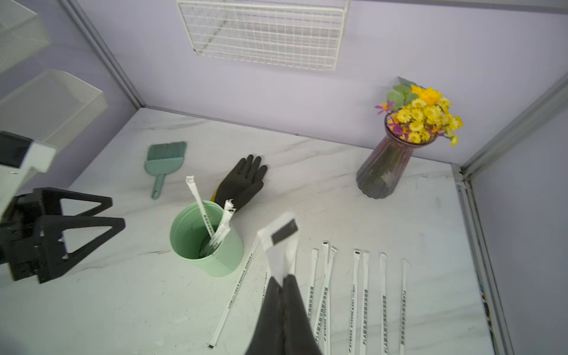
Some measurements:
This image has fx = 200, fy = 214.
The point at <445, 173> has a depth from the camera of 58 centimeters.
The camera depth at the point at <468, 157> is 58 centimeters.
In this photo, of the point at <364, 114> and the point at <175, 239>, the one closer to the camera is the point at <175, 239>.
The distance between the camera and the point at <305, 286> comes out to 44 centimeters.
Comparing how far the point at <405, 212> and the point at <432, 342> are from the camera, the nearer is the point at <432, 342>.
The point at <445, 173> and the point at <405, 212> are 19 centimeters apart.
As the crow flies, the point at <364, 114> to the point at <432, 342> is 50 centimeters.
